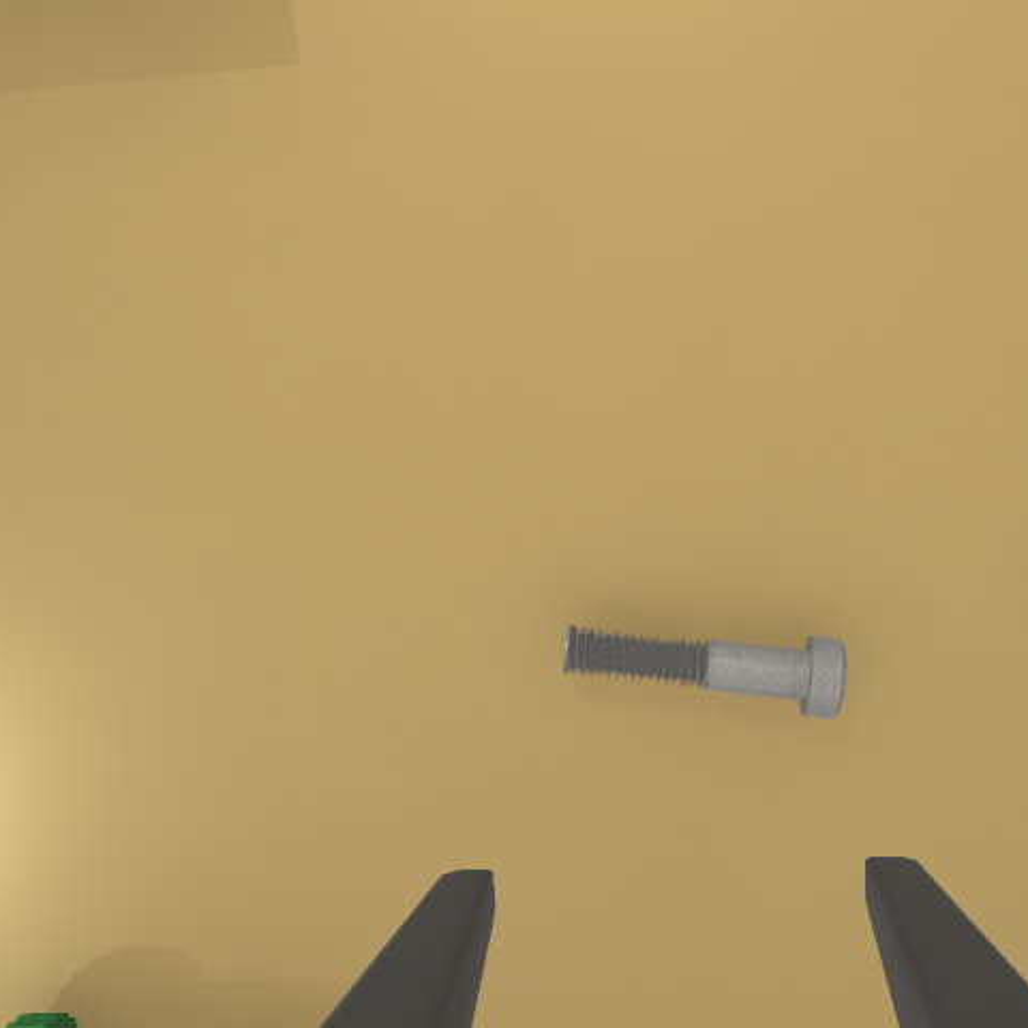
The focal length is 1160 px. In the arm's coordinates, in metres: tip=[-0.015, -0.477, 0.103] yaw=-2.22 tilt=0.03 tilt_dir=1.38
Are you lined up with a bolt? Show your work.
Bolt: pixel (720, 667)
Going straight down, the gripper lands at: (686, 601)
Gap right in the picture ≈ 0.005 m
Gap up in the picture ≈ -0.007 m
Picture right, in the arm's axes = (cos(yaw), sin(yaw)) = (cos(-2.22), sin(-2.22)) = (-0.605, -0.797)
Picture up, in the arm's axes = (-sin(yaw), cos(yaw)) = (0.797, -0.605)
Move = gap right × picture right + gap up × picture up = 0.005 × (-0.605, -0.797) + (-0.007) × (0.797, -0.605) = (-0.009, 0.000) m
Target = tip + move = (-0.015, -0.477) + (-0.009, 0.000) = (-0.024, -0.477) m
Distance to move = √((-0.009)² + 0.000²) = 0.009 m
Lined up (within 0.02 m)? 0.009 < 0.02, so yes
